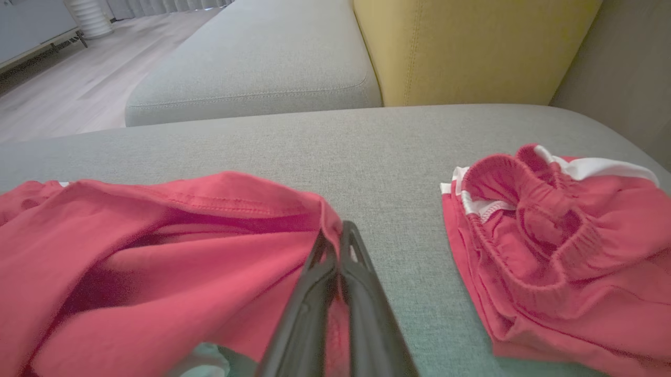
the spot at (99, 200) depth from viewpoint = 5.8 in.
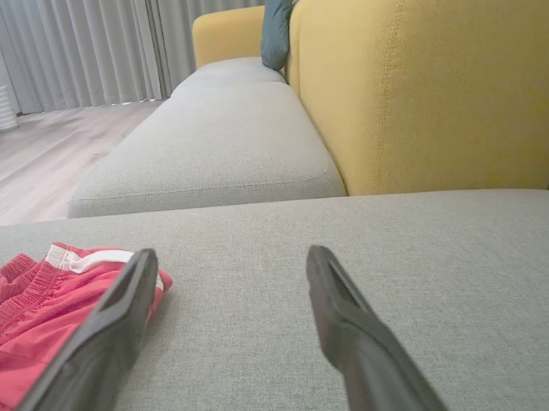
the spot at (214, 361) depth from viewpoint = 10.6 in.
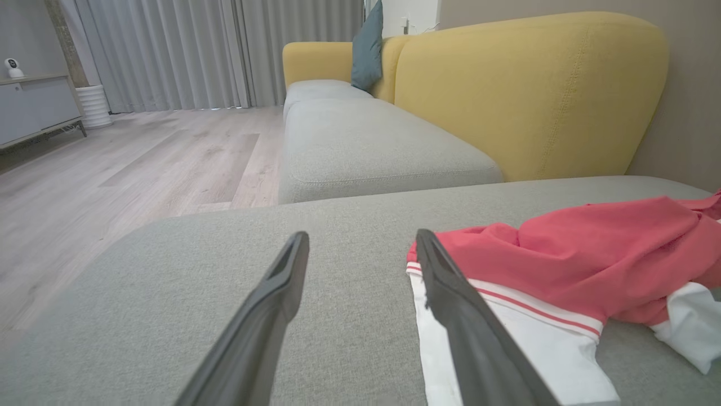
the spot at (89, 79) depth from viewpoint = 108.0 in.
